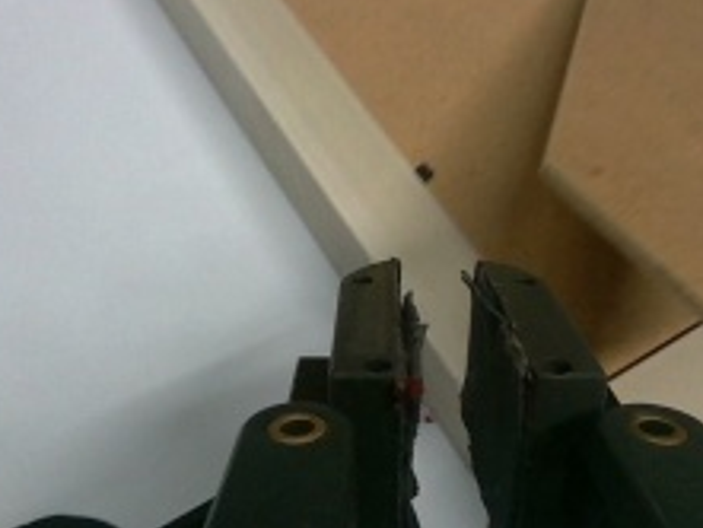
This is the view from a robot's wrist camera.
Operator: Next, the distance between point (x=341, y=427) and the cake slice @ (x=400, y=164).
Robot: no cake slice visible
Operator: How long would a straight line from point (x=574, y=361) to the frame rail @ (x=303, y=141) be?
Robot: 103 millimeters
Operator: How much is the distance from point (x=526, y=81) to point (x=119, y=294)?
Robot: 123 millimeters
